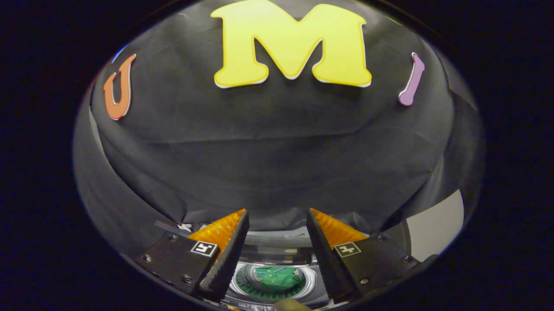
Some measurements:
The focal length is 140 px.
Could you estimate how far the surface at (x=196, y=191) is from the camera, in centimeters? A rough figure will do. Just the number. 59
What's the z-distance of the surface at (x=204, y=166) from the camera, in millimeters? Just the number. 456
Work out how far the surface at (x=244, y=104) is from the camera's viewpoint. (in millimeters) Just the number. 308
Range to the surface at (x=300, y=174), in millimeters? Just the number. 513
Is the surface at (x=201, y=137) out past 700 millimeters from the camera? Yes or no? no
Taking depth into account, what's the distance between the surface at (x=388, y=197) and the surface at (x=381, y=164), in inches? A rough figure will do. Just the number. 13
